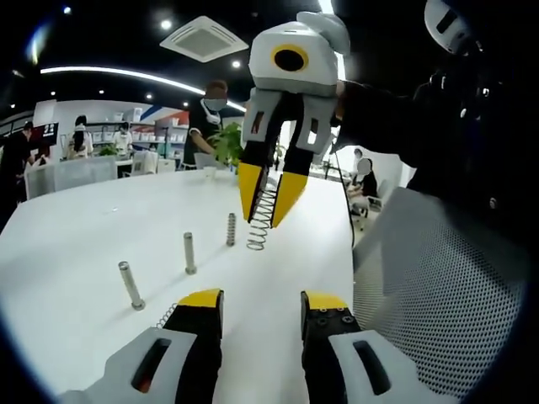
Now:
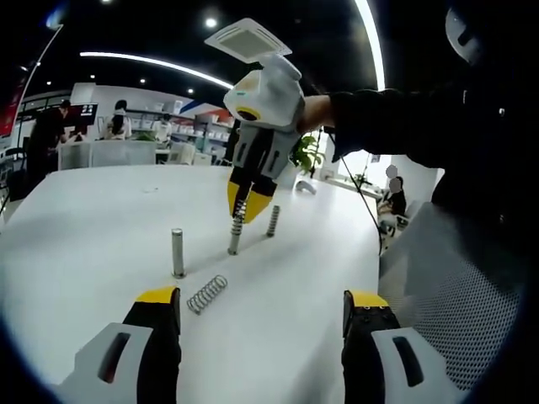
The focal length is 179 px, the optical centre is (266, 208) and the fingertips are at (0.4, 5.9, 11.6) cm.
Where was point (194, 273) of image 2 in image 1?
[154, 300]
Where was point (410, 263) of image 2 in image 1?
[385, 255]
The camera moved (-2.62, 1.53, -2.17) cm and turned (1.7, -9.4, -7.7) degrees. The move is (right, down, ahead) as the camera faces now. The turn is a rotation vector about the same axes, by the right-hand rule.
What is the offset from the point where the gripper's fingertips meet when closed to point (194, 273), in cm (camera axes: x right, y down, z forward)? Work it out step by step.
In image 1: (154, 300)
Lens distortion: too large to triangulate
Estimated depth ≈ 18.9 cm
Right of the camera ≈ -8.6 cm
Down from the camera ≈ 7.6 cm
From the fingertips = (right, down, depth) − fingertips = (-8.6, 7.6, 18.9) − (0.4, 5.9, 11.6) = (-9.0, 1.7, 7.3) cm
Between the fingers? no
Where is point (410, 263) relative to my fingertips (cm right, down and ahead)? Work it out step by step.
In image 1: (385, 255)
Lens distortion: too large to triangulate
Estimated depth ≈ 21.4 cm
Right of the camera ≈ 23.8 cm
Down from the camera ≈ 9.1 cm
From the fingertips = (right, down, depth) − fingertips = (23.8, 9.1, 21.4) − (0.4, 5.9, 11.6) = (23.4, 3.2, 9.8) cm
Between the fingers? no
